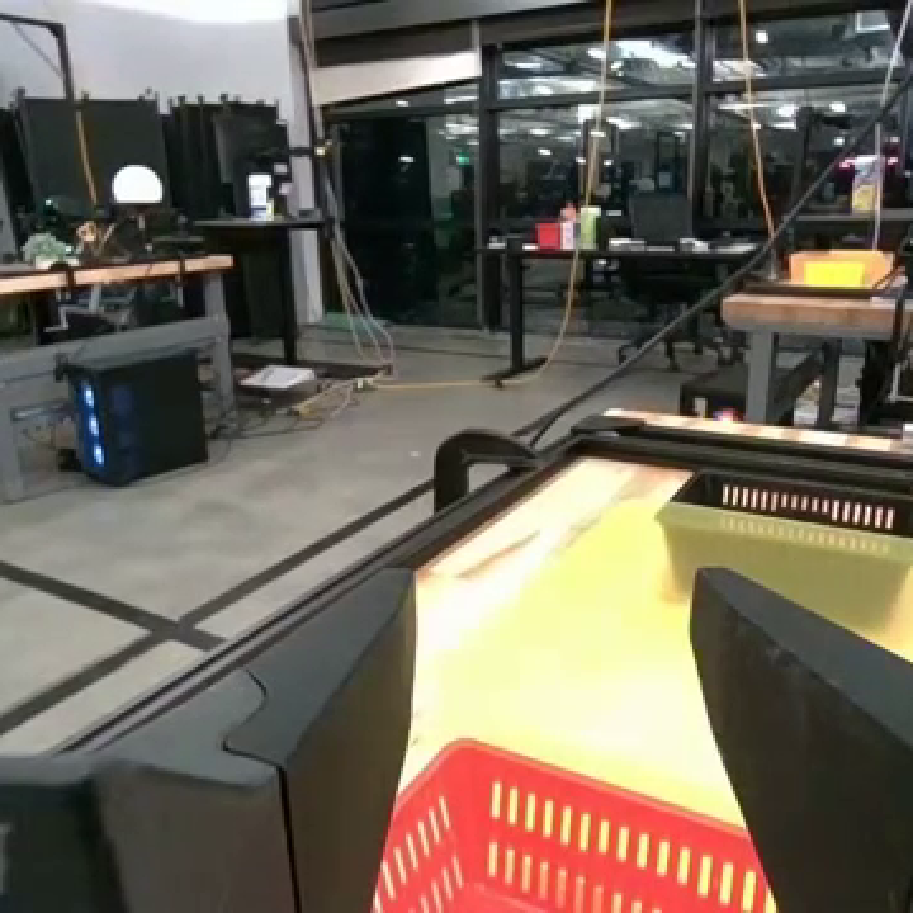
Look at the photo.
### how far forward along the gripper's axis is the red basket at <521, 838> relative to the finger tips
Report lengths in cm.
12.9 centimetres

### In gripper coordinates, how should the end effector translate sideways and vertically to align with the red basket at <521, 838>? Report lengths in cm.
right by 0.2 centimetres and down by 16.5 centimetres

